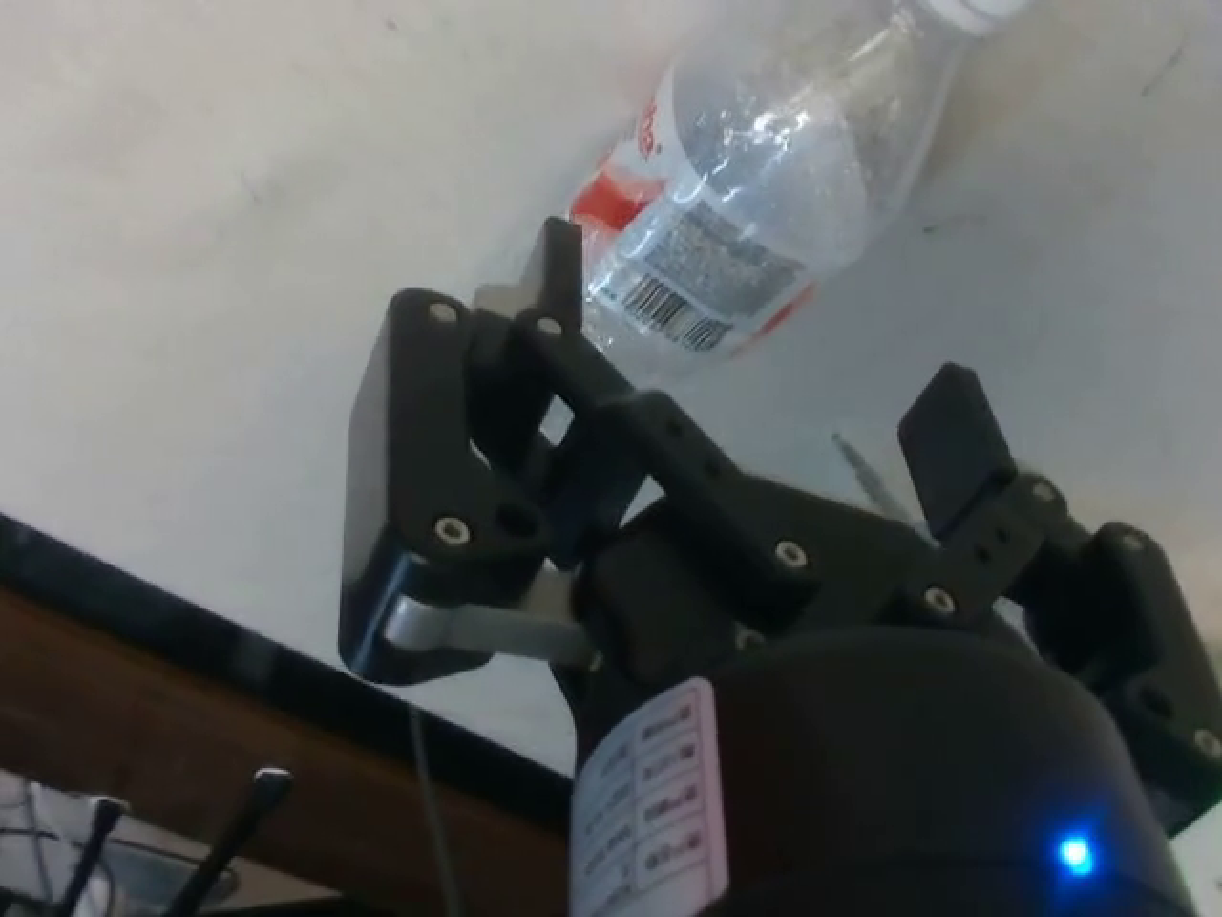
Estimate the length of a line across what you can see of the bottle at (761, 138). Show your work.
Real span ≈ 6.3 cm
Edges: (669, 71), (883, 227)
Span in the image = √((883 − 669)² + (227 − 71)²) = 265 px
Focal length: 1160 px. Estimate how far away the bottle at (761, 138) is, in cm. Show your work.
Distance from the camera = focal length × real span / span in the image = 1160 × 6.3 / 265 = 27.6 cm
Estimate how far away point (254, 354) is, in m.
0.442
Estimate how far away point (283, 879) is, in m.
1.271
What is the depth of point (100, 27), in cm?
32.9
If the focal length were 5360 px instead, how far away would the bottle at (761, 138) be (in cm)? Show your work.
Distance from the camera = focal length × real span / span in the image = 5360 × 6.3 / 265 = 127.4 cm
